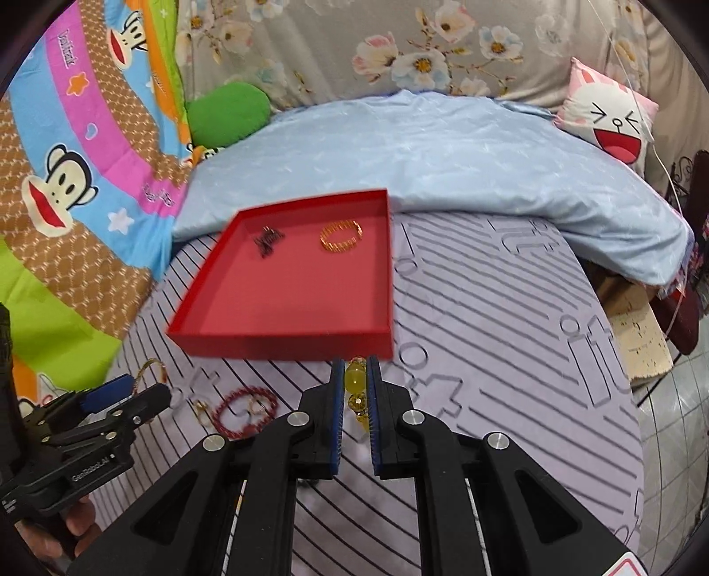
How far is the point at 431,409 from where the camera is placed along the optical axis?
0.679 ft

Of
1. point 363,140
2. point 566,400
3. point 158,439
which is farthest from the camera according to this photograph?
point 363,140

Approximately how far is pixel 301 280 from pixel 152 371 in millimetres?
235

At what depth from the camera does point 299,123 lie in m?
0.788

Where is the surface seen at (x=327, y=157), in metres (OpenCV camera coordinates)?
(-0.059, -0.287, 0.509)

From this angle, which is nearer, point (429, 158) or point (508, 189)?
point (508, 189)

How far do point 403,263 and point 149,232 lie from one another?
0.501 meters

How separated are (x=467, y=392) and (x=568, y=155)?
662 millimetres

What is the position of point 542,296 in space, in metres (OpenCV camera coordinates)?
(0.207, -0.002, 0.256)

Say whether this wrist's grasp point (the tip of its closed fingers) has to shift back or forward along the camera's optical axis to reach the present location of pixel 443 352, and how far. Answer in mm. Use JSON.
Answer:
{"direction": "forward", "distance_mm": 110}

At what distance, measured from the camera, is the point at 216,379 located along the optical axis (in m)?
0.256

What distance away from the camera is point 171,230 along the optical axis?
0.441m

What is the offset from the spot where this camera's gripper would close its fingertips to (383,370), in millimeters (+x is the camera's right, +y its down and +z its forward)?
(23, 28, 110)

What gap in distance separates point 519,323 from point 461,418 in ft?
0.377

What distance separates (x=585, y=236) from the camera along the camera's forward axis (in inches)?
13.18

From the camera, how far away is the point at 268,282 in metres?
0.340

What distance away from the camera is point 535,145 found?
0.482 metres

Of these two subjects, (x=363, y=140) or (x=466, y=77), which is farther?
(x=466, y=77)

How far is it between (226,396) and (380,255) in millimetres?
241

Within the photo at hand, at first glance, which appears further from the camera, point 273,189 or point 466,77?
point 466,77

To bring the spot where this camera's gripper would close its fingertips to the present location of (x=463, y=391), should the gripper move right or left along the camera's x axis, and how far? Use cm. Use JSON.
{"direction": "right", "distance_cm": 9.0}

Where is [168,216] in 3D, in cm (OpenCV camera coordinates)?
(-38.6, -16.7, 45.1)

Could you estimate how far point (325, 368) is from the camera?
0.248 m

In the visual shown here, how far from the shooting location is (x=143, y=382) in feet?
0.862

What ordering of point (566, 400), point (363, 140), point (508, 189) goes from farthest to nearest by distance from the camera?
point (363, 140), point (508, 189), point (566, 400)

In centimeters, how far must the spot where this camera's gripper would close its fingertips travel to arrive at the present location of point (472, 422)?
12.8

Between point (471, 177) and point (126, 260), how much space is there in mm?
646
